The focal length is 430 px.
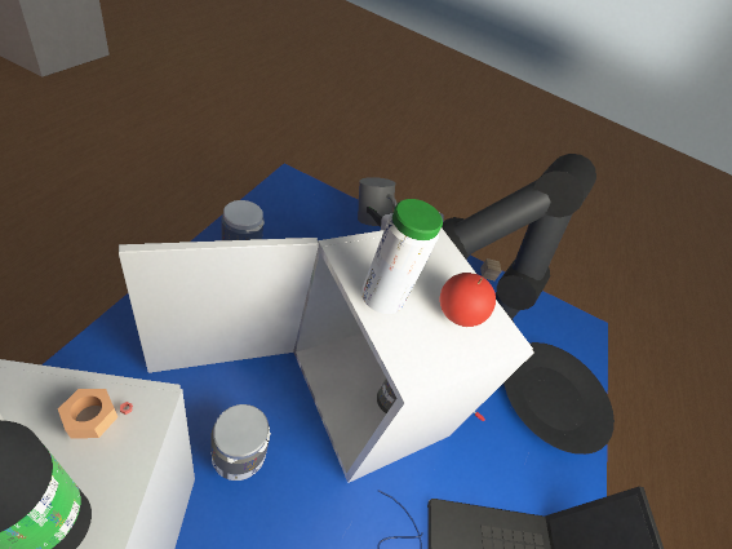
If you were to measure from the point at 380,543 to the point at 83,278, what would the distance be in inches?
65.09

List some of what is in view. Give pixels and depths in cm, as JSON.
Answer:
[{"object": "nut", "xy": [81, 403], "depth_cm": 40.3}, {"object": "plate", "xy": [562, 401], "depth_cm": 92.5}, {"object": "jar", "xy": [239, 442], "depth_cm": 61.2}]

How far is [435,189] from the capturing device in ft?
9.274

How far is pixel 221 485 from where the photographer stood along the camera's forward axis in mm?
666

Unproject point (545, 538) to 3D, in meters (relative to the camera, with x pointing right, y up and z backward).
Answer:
(0.304, -0.446, -0.718)

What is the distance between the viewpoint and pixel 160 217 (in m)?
2.079

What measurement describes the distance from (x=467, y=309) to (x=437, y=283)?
0.098 m

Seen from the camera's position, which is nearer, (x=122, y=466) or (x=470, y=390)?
(x=122, y=466)

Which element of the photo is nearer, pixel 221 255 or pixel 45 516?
pixel 45 516

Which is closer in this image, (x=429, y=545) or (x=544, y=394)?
(x=429, y=545)

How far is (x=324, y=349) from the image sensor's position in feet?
2.806

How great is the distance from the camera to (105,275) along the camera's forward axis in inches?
70.80

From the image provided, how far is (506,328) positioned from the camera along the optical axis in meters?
0.608

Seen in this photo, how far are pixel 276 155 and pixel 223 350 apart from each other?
2.073m

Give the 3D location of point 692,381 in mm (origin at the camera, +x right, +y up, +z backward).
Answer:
(1735, -570, -2243)

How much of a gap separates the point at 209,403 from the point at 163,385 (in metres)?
0.327

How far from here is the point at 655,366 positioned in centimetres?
224.9

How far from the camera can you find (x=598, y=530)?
2.105ft
